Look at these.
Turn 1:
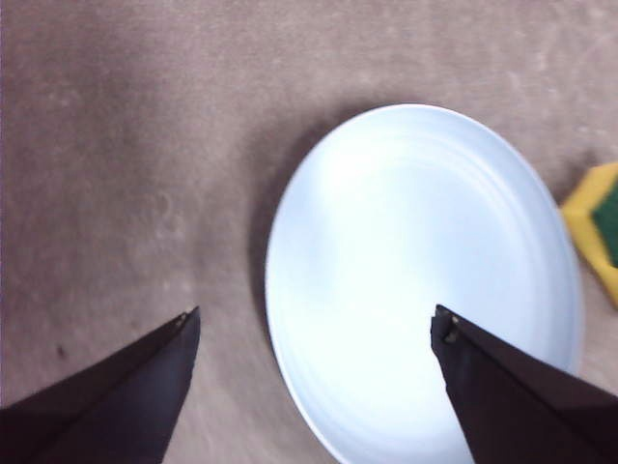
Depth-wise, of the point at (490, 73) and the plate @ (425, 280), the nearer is the plate @ (425, 280).
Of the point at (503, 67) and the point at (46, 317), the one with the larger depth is the point at (503, 67).
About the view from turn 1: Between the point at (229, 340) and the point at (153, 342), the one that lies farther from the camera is the point at (229, 340).
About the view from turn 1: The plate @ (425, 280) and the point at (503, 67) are 17.7 cm apart.
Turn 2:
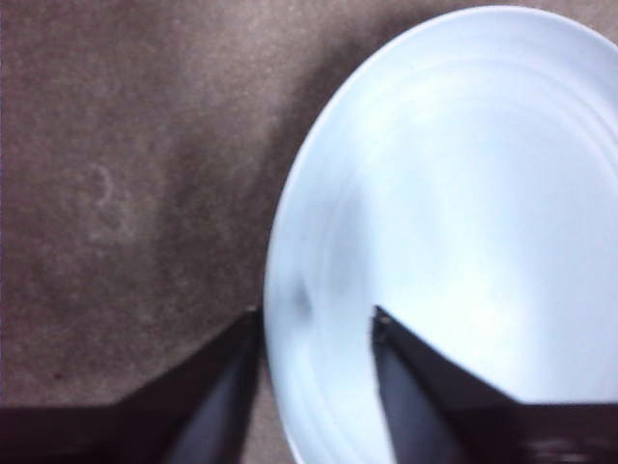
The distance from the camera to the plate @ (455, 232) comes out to 17.2 cm.
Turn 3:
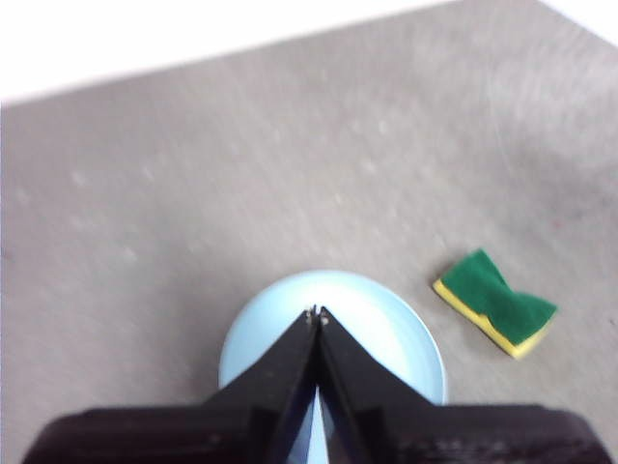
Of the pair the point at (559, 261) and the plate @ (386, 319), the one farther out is the point at (559, 261).
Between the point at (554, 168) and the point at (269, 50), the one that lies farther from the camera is the point at (269, 50).
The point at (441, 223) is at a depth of 55.0 cm.
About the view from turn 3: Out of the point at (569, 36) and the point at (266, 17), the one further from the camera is the point at (569, 36).
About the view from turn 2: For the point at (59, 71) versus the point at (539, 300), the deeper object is the point at (539, 300).
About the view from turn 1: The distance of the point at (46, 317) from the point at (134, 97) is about 10.8 cm.
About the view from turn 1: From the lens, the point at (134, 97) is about 21.3 cm away.
